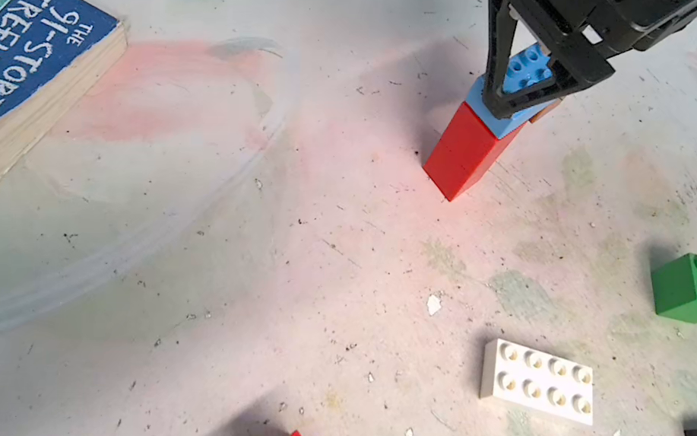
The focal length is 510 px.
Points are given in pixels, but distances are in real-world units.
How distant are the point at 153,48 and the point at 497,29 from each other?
249mm

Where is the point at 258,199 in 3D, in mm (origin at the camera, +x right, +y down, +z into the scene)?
(-57, -12, 335)

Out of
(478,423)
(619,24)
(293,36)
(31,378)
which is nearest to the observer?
(619,24)

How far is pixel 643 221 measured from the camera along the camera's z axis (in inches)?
15.22

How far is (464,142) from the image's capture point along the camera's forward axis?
31.9 centimetres

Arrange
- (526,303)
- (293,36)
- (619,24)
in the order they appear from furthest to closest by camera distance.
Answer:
(293,36)
(526,303)
(619,24)

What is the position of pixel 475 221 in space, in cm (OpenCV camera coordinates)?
(9.0, 0.2, 35.8)

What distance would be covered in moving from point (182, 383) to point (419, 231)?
0.541 feet

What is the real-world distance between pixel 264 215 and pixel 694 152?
1.214ft

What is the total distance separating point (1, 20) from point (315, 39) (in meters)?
0.200

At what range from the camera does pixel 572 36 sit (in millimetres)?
194

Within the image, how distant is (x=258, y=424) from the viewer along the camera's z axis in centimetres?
29.0

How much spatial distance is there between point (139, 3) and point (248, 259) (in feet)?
0.659

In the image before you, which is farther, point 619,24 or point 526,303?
point 526,303

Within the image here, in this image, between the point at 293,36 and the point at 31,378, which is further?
the point at 293,36

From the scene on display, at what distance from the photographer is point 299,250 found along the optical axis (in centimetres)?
32.8

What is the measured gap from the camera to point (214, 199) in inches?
13.00

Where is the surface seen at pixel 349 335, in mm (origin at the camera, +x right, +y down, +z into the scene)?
(2, 65, 314)

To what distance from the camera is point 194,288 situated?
1.014ft

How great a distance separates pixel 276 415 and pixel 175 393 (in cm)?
5.5

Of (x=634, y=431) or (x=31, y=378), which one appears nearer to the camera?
(x=31, y=378)

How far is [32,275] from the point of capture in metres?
0.297

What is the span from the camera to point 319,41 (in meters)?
0.391
